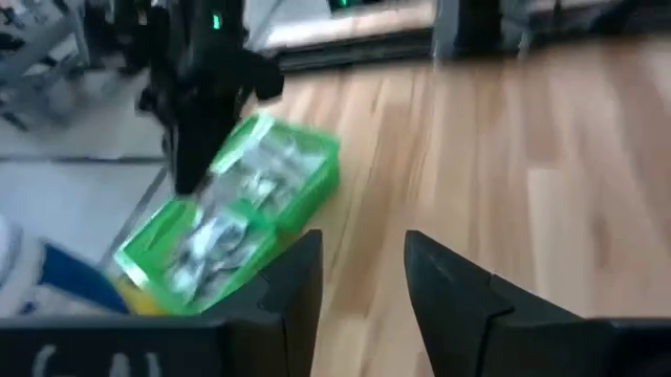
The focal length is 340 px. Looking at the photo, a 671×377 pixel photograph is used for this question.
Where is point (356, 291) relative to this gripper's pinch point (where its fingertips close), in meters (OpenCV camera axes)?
(0.008, 0.073, 0.202)

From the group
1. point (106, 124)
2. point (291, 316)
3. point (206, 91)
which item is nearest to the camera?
point (291, 316)

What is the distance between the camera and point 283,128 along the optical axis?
15.84 inches

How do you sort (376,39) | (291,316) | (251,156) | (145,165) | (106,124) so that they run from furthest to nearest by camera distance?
(106,124) > (145,165) > (376,39) > (251,156) > (291,316)

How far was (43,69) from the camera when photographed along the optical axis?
9.473ft

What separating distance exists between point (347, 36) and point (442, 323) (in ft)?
1.914

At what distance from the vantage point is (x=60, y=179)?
227.4cm

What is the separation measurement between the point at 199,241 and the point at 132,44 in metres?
0.187

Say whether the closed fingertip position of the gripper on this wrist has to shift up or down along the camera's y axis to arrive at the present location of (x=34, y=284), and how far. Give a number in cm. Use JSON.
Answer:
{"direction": "down", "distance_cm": 3.7}

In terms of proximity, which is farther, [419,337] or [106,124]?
[106,124]

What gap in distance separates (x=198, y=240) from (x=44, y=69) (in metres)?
3.650

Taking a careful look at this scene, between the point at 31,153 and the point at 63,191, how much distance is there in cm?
80.3

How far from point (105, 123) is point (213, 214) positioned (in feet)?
9.317

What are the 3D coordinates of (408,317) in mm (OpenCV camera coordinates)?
(60, 107, 285)

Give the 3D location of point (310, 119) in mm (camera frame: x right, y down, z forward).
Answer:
(-38, -103, 488)

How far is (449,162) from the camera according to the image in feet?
1.225

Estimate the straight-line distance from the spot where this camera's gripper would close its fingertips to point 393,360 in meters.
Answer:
0.200

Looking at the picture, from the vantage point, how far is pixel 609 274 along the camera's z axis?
0.263 meters

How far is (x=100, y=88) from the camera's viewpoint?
3.026 m

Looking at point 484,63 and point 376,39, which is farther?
point 376,39

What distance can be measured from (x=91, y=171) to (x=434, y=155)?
2.536 meters

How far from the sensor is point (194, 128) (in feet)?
0.842

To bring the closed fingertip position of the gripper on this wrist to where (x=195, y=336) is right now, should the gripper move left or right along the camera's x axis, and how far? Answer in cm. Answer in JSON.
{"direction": "left", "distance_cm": 2.4}

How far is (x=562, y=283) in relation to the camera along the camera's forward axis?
26.8 centimetres

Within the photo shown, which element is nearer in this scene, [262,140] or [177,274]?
[177,274]

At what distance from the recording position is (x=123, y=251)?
35.2 cm

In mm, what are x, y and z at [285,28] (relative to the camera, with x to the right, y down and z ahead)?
(-103, -325, 675)
